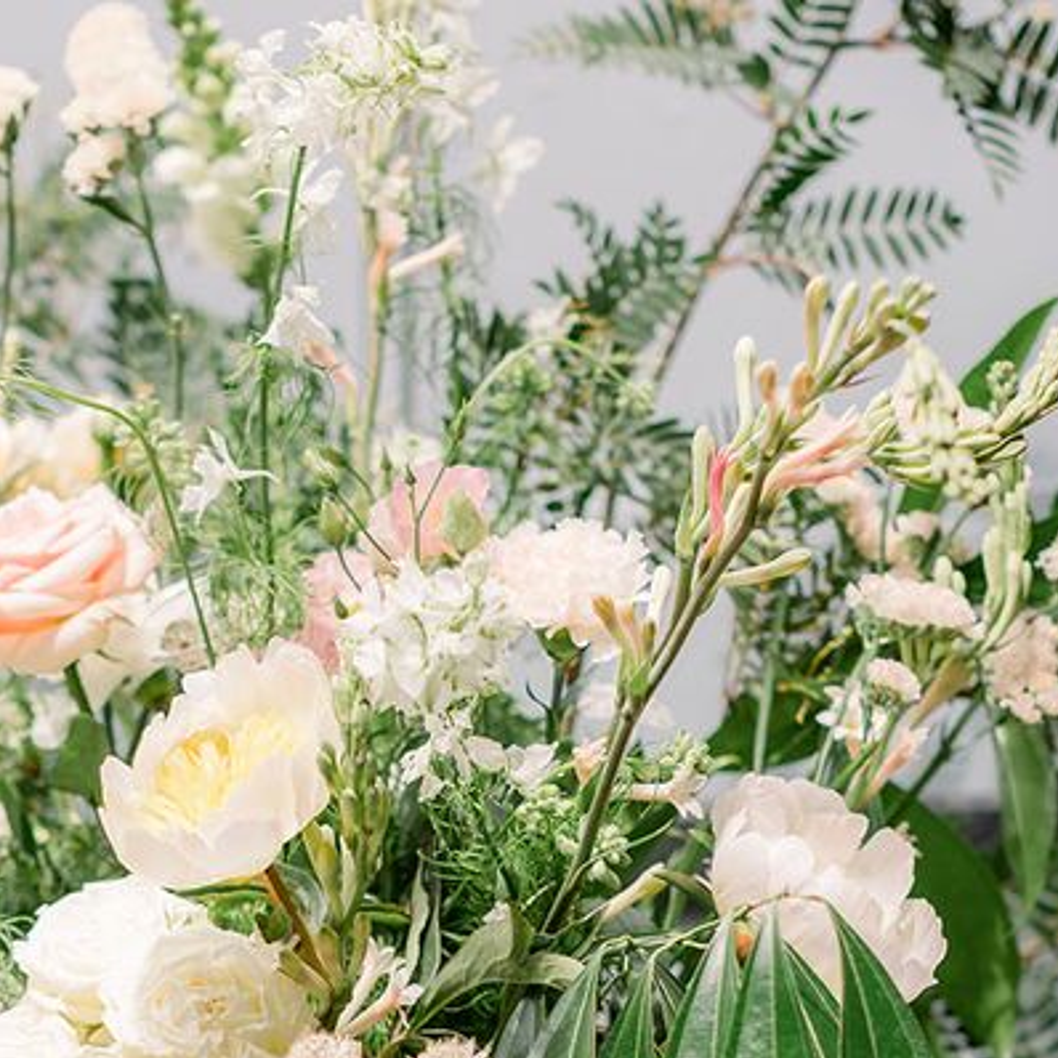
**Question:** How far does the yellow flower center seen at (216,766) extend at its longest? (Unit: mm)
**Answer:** 44 mm

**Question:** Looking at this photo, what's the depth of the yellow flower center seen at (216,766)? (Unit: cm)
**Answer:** 96.1 cm

